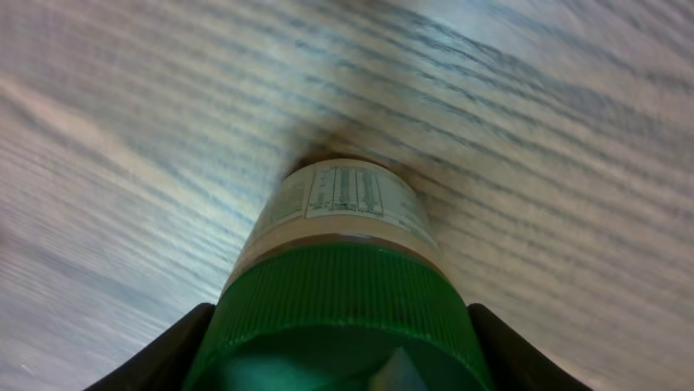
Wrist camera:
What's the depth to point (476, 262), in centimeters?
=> Roughly 14.9 cm.
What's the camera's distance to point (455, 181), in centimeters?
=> Roughly 13.5 cm.
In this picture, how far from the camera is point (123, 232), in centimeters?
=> Roughly 15.5 cm.
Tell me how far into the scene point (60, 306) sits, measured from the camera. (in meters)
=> Roughly 0.175 m.
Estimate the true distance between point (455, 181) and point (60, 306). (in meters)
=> Roughly 0.199 m.
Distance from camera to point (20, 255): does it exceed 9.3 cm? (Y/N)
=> Y.
